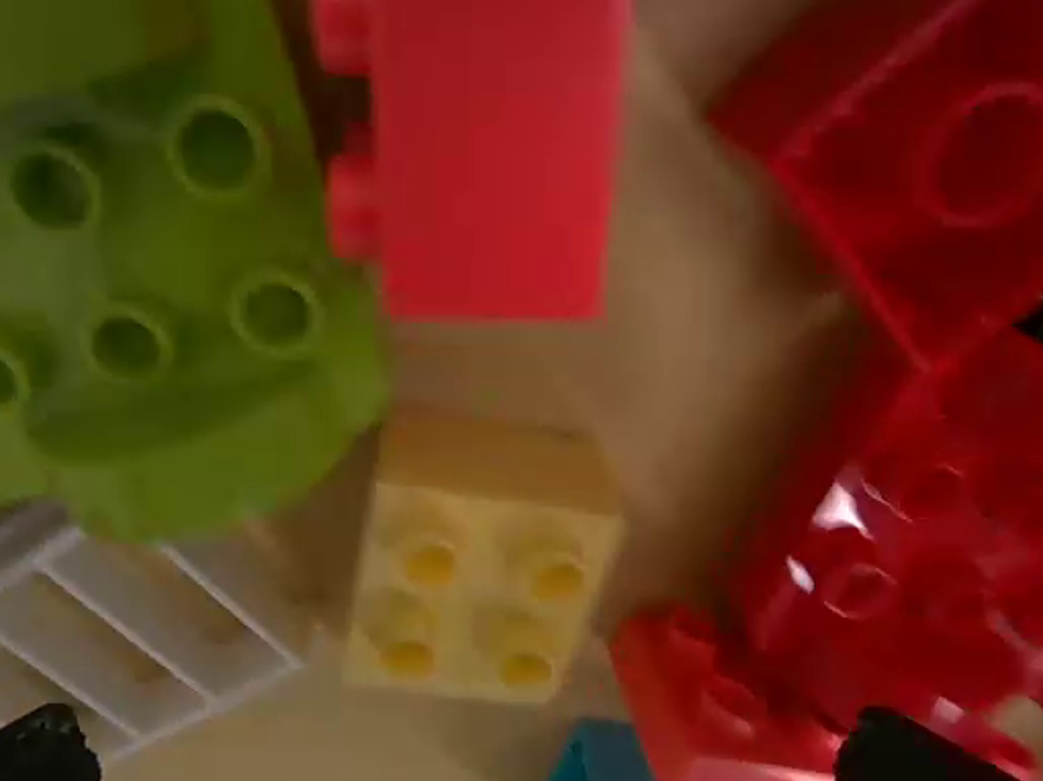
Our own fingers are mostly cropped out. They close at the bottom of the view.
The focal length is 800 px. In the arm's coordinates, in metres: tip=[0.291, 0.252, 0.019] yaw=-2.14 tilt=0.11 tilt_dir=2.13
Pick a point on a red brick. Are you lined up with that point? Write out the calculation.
Red brick: pixel (493, 148)
Spot straight below the gripper: (466, 644)
Gap right in the image ≈ 0.003 m
Gap up in the image ≈ 0.066 m
Image right, in the arm's axes = (cos(yaw), sin(yaw)) = (cos(-2.14), sin(-2.14)) = (-0.539, -0.842)
Image up, in the arm's axes = (-sin(yaw), cos(yaw)) = (0.842, -0.539)
Move = gap right × image right + gap up × image up = 0.003 × (-0.539, -0.842) + 0.066 × (0.842, -0.539) = (0.054, -0.038) m
New position = tip + move = (0.291, 0.252) + (0.054, -0.038) = (0.345, 0.214) m
Length of the move = √(0.054² + (-0.038)²) = 0.066 m
Lined up (within 0.02 m)? 0.066 ≥ 0.02, so no
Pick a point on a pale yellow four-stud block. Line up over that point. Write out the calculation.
Pale yellow four-stud block: pixel (485, 555)
Spot straight below the gripper: (466, 644)
Gap right in the image ≈ 0.002 m
Gap up in the image ≈ 0.014 m
Image right, in the arm's axes = (cos(yaw), sin(yaw)) = (cos(-2.14), sin(-2.14)) = (-0.539, -0.842)
Image up, in the arm's axes = (-sin(yaw), cos(yaw)) = (0.842, -0.539)
Move = gap right × image right + gap up × image up = 0.002 × (-0.539, -0.842) + 0.014 × (0.842, -0.539) = (0.011, -0.009) m
New position = tip + move = (0.291, 0.252) + (0.011, -0.009) = (0.302, 0.243) m
Length of the move = √(0.011² + (-0.009)²) = 0.014 m
Lined up to begin with (within 0.02 m)? 0.014 < 0.02, so yes
